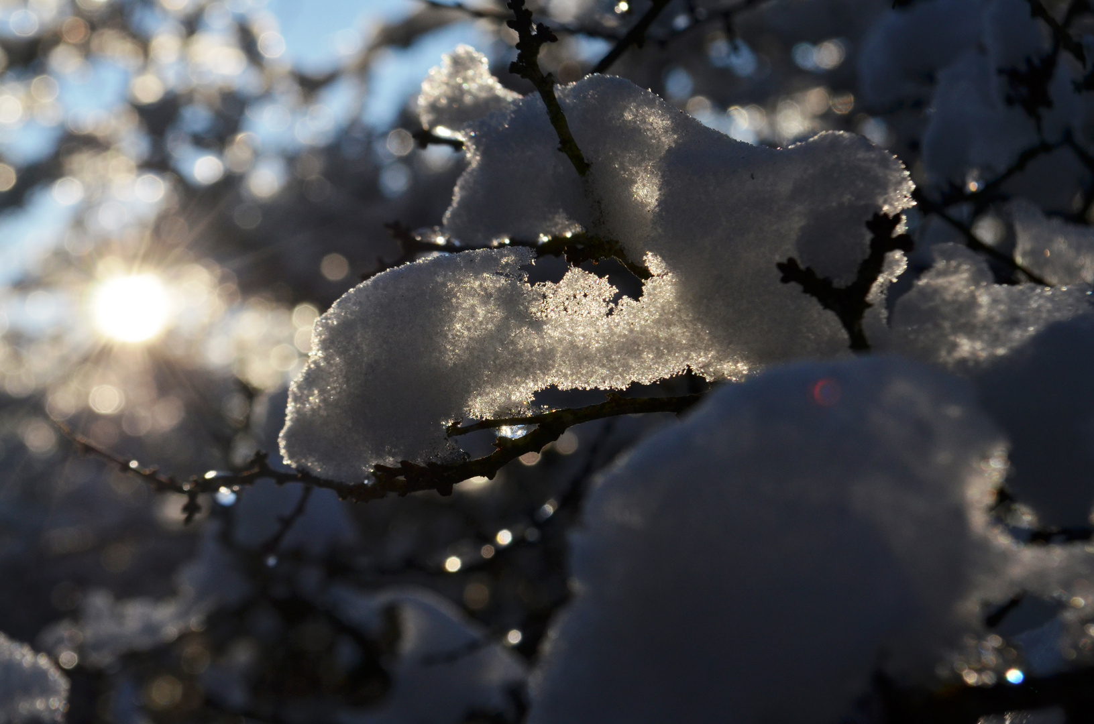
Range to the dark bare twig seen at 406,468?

19.8 centimetres.

